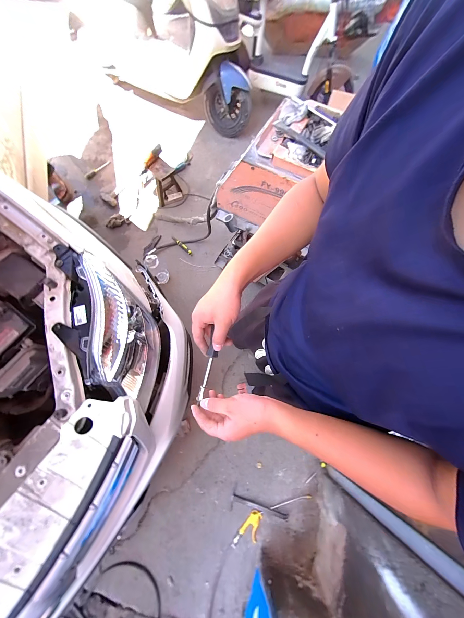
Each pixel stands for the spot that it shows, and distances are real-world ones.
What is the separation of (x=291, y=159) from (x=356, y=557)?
1.428 metres

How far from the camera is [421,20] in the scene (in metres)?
0.163

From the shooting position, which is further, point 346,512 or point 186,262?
point 186,262

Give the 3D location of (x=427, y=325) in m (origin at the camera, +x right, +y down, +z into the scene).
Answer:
(0.144, 0.012, 0.165)

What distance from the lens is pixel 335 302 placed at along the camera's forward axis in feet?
0.826

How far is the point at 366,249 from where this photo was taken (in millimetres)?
209

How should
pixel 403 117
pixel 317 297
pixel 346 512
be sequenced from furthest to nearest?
pixel 346 512 > pixel 317 297 > pixel 403 117

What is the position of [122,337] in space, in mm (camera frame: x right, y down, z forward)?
(-309, 81, 632)

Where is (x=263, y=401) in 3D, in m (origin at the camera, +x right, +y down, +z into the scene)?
(0.051, 0.151, 0.364)

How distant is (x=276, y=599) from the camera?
83.4 cm

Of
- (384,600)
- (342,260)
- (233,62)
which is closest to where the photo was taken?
(342,260)

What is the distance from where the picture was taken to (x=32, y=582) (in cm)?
47.0

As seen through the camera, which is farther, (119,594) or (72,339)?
(119,594)

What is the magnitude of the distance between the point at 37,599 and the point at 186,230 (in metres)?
1.681

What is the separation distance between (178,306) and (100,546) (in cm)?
105.6

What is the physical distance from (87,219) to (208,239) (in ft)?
2.968

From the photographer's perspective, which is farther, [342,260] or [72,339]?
[72,339]

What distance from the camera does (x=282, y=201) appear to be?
15.43 inches

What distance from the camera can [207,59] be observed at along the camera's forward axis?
5.250 feet

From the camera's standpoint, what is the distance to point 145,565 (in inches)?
42.77

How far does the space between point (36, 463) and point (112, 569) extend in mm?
1052

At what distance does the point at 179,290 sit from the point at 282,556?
4.894ft

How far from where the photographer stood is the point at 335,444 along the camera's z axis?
0.325 metres
